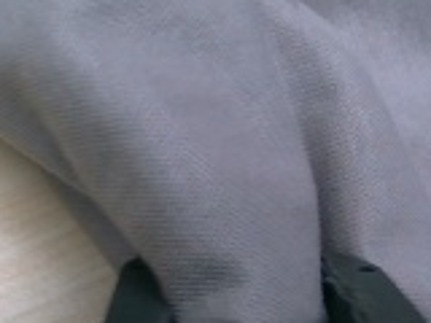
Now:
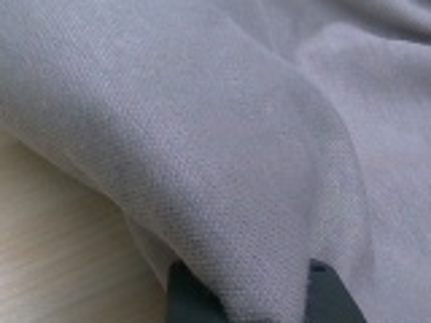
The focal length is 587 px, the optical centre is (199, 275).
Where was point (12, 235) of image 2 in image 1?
[7, 204]
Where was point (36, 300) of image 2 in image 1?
[36, 282]
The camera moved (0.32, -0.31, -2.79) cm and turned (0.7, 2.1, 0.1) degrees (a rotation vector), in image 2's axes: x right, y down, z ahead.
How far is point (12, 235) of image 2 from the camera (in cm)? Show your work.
Match in image 1: (7, 204)
Lens distortion: small
Without the rotation = (7, 204) rotated by (-0.7, -2.1, -0.1) degrees = (-17, 211)
Disparity in x = -17 - 12 = -29 px
Pixels from centre = -17 - 199 = -216 px
Depth = (focal length * move right - pixels from centre * move ahead) / disparity = (587 * 0.32 - (-216) * (-2.79)) / (-29) = (187.84 - 602.64) / (-29) = -414.8 / (-29) = 14.3 cm
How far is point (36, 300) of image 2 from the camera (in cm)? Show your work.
Match in image 1: (36, 282)
Lens distortion: small
Without the rotation = (36, 282) rotated by (-0.7, -2.1, -0.1) degrees = (13, 290)
Disparity in x = 13 - 36 = -23 px
Pixels from centre = 13 - 199 = -186 px
Depth = (focal length * move right - pixels from centre * move ahead) / disparity = (587 * 0.32 - (-186) * (-2.79)) / (-23) = (187.84 - 518.94) / (-23) = -331.1 / (-23) = 14.4 cm
